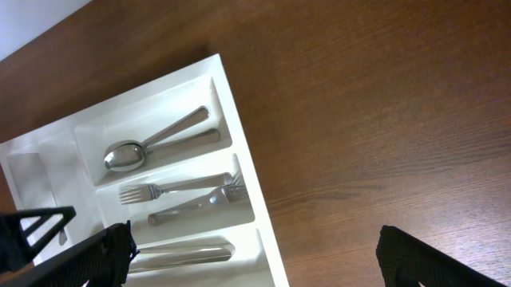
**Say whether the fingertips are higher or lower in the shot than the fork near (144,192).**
lower

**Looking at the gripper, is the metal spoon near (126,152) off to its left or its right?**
left

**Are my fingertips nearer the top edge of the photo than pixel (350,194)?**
no

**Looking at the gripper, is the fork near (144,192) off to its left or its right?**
left

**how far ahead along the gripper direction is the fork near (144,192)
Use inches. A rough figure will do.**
11 inches

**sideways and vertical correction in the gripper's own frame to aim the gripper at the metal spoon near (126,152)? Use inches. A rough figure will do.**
left 8 inches and down 4 inches

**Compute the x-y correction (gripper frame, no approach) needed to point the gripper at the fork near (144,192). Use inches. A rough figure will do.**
left 7 inches and down 7 inches

